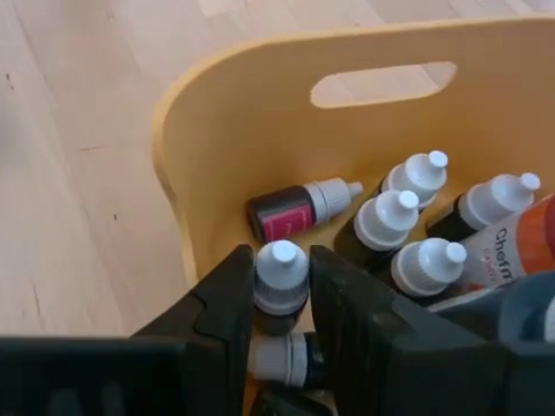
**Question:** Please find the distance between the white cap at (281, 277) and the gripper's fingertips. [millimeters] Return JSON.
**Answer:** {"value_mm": 11}

